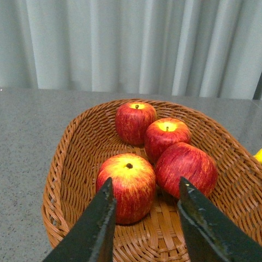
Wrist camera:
Seen from the wrist camera, the basket at <65, 158> is offset from the fingertips by 77 mm to the left.
In the gripper's forward direction, the gap from the tips to the basket at <65, 158> measures 130 mm.
